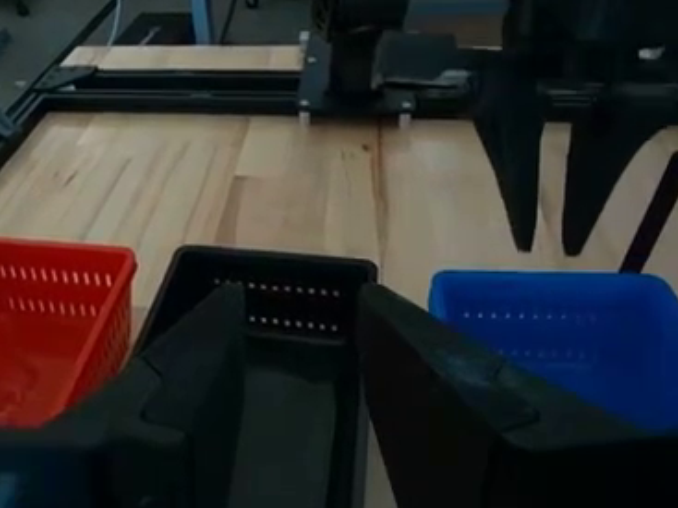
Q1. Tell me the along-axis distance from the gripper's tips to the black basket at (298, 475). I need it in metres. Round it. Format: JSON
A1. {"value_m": 0.15}

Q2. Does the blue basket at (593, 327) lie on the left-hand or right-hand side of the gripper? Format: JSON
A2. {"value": "right"}

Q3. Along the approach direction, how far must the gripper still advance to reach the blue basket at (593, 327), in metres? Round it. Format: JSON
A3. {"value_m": 0.18}

